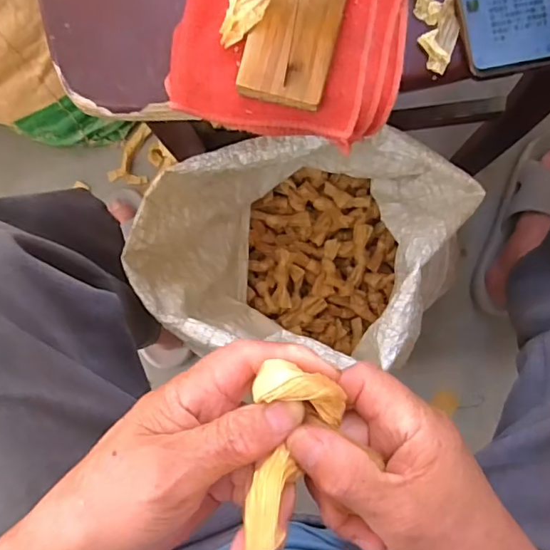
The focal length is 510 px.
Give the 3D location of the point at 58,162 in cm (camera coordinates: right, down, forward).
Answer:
(-33.6, -17.2, 85.4)

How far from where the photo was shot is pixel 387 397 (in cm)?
23.7

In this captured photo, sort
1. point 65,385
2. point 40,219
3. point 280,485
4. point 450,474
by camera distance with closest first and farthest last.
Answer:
point 280,485, point 450,474, point 65,385, point 40,219

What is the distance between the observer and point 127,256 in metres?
0.533

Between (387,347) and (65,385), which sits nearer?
(65,385)

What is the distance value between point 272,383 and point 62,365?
21.1 cm

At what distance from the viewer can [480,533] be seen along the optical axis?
0.216 m

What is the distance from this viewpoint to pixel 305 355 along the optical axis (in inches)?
9.15

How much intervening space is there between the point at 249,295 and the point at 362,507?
513 mm

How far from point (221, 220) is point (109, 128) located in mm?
305

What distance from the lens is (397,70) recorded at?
38.7 centimetres

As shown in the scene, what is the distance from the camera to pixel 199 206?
0.588 m

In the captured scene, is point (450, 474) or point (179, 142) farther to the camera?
point (179, 142)

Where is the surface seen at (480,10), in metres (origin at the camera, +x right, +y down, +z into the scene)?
(0.154, -0.194, 0.382)

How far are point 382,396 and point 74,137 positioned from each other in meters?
0.753

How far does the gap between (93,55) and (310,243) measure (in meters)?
0.388

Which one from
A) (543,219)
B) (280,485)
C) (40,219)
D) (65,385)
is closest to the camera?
(280,485)

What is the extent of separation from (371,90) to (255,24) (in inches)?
3.70

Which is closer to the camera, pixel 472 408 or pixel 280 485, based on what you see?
pixel 280 485

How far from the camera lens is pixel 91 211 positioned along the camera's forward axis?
628 mm

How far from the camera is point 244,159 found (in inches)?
20.83

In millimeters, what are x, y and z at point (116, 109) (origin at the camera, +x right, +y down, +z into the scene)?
(-117, -122, 407)

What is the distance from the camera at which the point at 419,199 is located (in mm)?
571
